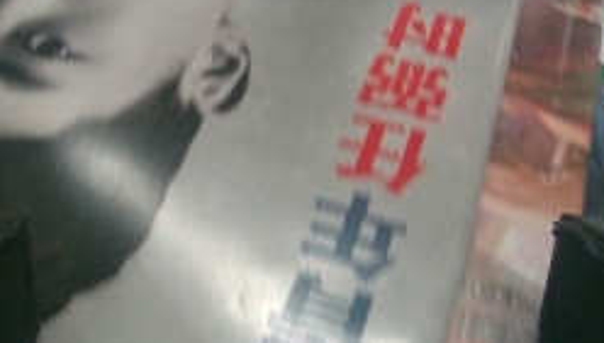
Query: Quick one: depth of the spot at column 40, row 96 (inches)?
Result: Looks like 4.8 inches.
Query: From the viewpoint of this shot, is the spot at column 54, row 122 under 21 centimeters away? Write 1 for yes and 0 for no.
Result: 1
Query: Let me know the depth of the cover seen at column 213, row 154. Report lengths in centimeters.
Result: 11.5 centimeters or so.
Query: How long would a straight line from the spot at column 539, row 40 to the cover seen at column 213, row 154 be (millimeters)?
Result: Close to 87 millimeters.
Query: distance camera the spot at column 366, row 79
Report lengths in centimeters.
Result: 12.9 centimeters from the camera.
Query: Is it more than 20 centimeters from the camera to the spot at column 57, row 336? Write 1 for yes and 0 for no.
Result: 0
